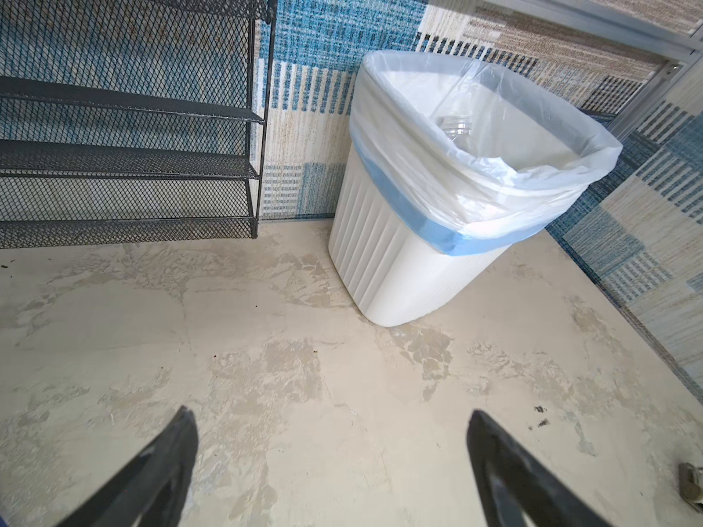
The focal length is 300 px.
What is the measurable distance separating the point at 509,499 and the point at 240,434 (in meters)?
0.33

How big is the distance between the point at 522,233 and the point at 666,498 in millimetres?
436

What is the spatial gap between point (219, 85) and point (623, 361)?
31.84 inches

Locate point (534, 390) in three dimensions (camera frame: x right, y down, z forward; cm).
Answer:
(28.8, 18.6, 49.3)

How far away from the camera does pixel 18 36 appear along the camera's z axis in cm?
26.8

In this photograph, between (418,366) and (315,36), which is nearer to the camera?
(315,36)

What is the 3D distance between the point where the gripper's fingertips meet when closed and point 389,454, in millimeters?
329

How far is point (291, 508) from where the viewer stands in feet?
1.03

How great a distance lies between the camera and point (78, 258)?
0.40m

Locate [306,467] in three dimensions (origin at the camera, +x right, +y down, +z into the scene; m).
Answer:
(-0.052, 0.216, 0.338)

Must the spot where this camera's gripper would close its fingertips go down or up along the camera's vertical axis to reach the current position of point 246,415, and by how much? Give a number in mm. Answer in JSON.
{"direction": "down", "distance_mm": 121}

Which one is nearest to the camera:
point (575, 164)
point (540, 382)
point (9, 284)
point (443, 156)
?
point (443, 156)

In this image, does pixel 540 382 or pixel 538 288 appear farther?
pixel 538 288

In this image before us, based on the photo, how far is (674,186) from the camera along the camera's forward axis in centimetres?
62.9

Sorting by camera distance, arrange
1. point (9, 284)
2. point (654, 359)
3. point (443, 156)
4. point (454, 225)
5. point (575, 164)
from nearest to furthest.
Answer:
1. point (443, 156)
2. point (454, 225)
3. point (575, 164)
4. point (9, 284)
5. point (654, 359)

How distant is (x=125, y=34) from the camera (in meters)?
0.30

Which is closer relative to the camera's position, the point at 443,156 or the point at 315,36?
the point at 443,156

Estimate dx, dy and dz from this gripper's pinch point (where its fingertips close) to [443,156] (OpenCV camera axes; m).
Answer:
(0.083, -0.132, 0.153)

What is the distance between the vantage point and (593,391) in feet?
1.73

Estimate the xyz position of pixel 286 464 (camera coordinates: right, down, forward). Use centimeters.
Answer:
(-7.5, 21.1, 33.4)

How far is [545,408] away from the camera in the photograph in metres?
0.48

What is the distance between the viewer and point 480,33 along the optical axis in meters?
0.44

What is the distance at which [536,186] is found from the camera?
24.4 cm

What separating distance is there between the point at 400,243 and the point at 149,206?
0.39 meters

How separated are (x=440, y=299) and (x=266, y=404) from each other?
0.901 ft

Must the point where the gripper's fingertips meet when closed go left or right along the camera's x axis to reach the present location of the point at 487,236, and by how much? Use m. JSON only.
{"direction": "right", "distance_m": 0.135}

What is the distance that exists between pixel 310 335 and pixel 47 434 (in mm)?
297
